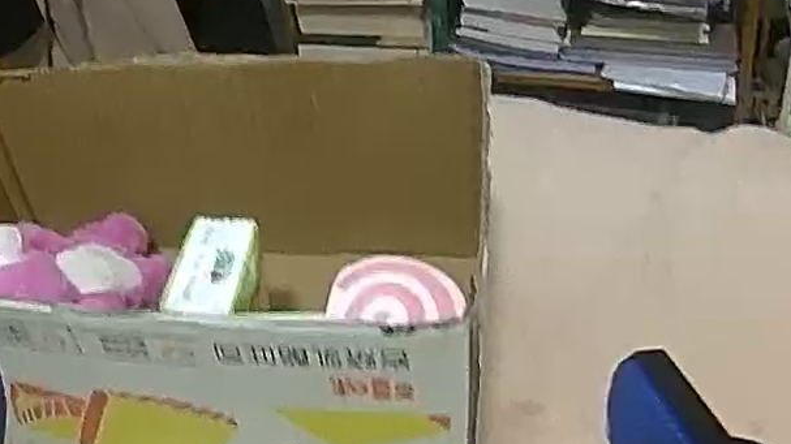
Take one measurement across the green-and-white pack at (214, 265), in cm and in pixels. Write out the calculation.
True span ≈ 3.1 cm
Endpoints: (175, 263), (258, 269)
Span in pixels = √((258 - 175)² + (269 - 263)²) = 83 px
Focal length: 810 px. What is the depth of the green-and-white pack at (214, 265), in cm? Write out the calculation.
Depth = focal length · true span / span in pixels = 810 · 3.1 / 83 = 30.3 cm
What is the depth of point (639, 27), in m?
1.048
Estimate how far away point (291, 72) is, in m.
0.339
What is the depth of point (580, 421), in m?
0.296
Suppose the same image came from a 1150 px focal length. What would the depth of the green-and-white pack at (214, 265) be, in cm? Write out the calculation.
Depth = focal length · true span / span in pixels = 1150 · 3.1 / 83 = 43.0 cm
